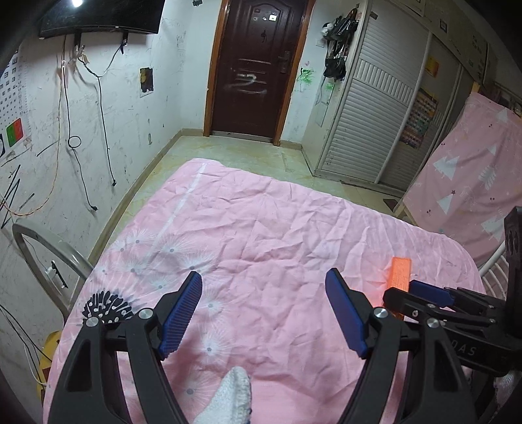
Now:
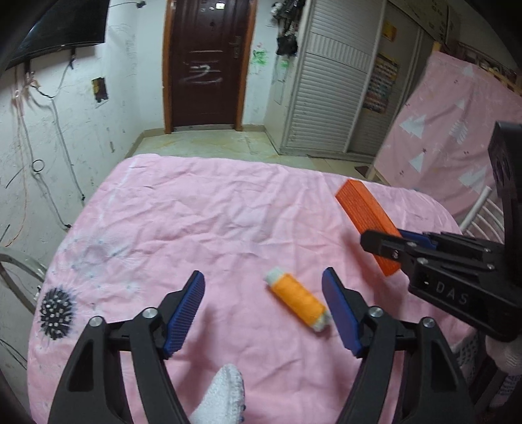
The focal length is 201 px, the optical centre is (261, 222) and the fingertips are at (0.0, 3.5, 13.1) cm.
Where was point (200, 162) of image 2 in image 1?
[275, 184]
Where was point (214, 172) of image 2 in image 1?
[289, 197]
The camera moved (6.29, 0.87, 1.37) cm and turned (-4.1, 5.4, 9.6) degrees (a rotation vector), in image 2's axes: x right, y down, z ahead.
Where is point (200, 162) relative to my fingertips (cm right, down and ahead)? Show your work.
Match in image 1: (275, 184)
Lens distortion: too large to triangulate
Depth by eye ≈ 24.7 cm
Right of the camera ≈ -8.1 cm
Down from the camera ≈ -7.8 cm
Offset = (right, down, depth) - fingertips = (-8.1, -7.8, 24.7) - (0.0, 3.5, 13.1) = (-8.1, -11.3, 11.6) cm
Would the fingertips close on that exact spot? no
